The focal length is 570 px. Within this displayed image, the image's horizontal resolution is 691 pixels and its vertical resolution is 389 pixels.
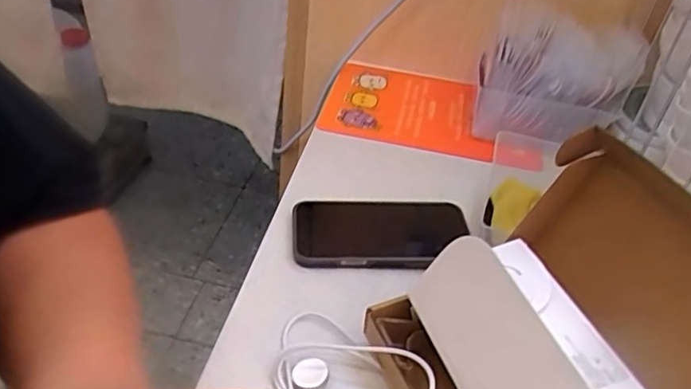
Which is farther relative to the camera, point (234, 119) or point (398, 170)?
point (234, 119)

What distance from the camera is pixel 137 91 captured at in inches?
36.80

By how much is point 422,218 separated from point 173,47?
1.791 feet

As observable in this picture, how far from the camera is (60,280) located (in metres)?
0.279

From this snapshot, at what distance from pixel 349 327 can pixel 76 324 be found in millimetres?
230

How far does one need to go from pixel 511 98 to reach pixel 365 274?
9.08 inches

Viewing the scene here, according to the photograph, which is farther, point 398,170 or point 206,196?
point 206,196

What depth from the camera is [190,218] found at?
1463 mm

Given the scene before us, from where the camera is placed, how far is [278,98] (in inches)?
31.20

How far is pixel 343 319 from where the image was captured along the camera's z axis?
0.444 metres

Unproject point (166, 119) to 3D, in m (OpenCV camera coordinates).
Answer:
(-0.511, -0.214, 1.626)

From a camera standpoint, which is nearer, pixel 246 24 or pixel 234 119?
pixel 246 24

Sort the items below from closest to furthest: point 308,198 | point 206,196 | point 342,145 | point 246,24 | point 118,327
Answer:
point 118,327 < point 308,198 < point 342,145 < point 246,24 < point 206,196

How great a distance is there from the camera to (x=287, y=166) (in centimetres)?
85.3

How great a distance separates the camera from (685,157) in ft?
1.419

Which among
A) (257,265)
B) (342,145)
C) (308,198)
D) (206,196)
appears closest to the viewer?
(257,265)

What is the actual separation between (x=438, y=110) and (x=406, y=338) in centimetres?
31.8

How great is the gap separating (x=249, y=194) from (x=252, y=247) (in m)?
0.157

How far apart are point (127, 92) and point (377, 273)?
63.9 cm

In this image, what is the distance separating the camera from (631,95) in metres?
0.573

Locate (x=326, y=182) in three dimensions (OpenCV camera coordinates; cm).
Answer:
(-1.8, -1.2, 54.2)

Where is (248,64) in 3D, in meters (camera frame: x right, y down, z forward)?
(-0.138, -0.184, 0.810)

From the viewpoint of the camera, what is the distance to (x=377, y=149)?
604 millimetres
